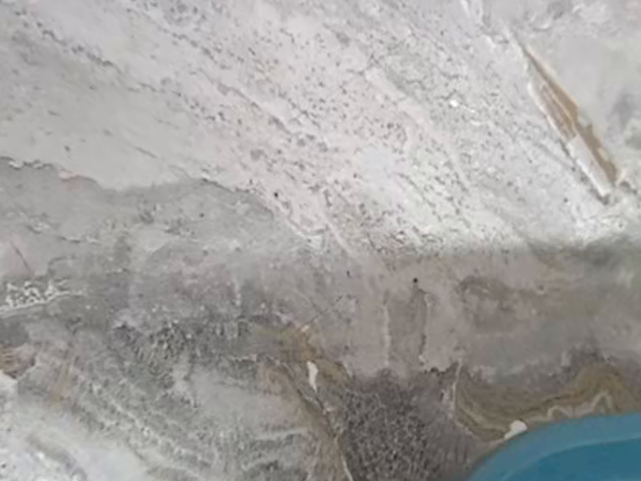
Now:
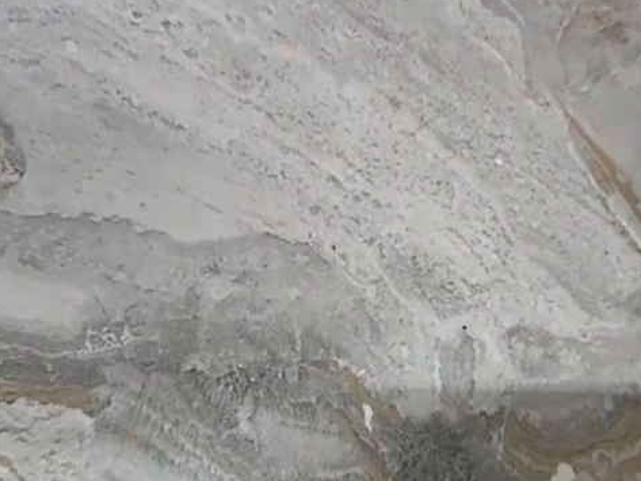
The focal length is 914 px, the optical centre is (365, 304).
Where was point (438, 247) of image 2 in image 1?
[388, 194]
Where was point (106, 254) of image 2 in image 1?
[27, 202]
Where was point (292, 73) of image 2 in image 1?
[231, 6]
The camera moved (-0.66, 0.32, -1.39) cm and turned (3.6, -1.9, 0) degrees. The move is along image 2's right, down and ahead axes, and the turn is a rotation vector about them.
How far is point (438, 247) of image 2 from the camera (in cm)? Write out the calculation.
In image 1: (388, 194)
Lens distortion: small, but non-square pixels can throw off triangulation
Depth ~ 26.7 cm
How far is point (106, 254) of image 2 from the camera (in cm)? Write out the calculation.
In image 1: (27, 202)
Lens distortion: small, but non-square pixels can throw off triangulation
Depth ~ 23.7 cm
